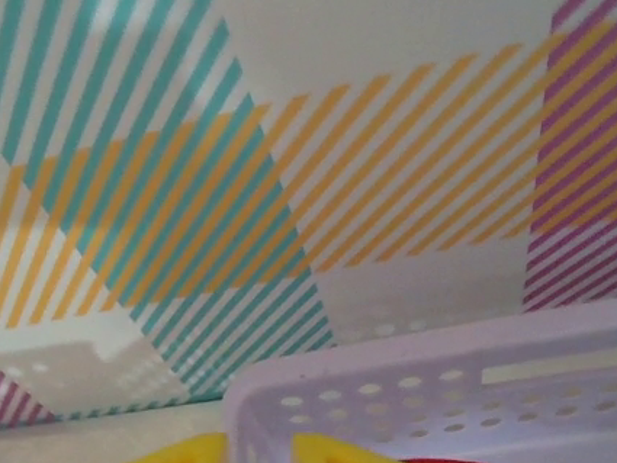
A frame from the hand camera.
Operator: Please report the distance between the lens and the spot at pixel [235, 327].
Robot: Its depth is about 26.7 cm.
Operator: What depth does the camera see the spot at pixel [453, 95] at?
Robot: About 18.0 cm.
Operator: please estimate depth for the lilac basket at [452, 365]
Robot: Estimated at 20.3 cm.
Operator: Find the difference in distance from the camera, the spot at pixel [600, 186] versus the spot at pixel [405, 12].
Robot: Close to 5.5 cm.
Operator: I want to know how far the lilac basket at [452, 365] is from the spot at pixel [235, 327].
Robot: I'd say 10.6 cm.
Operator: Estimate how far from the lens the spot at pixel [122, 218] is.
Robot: 20.9 cm from the camera.
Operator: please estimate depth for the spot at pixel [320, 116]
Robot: The depth is 18.2 cm.
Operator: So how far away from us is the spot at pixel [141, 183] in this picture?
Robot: 19.7 cm or so.
